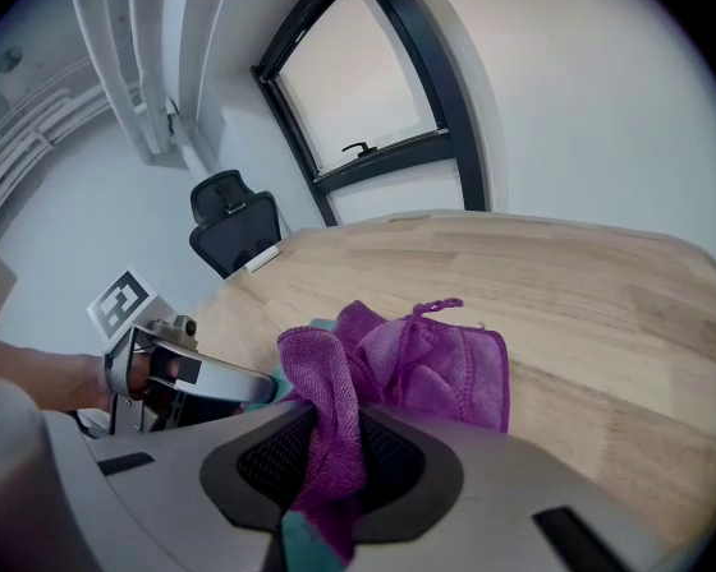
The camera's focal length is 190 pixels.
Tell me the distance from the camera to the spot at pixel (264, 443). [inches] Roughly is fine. 2 in
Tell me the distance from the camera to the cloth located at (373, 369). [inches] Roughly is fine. 4 in
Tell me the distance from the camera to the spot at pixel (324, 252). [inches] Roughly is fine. 20 in
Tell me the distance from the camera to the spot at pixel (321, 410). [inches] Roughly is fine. 4 in
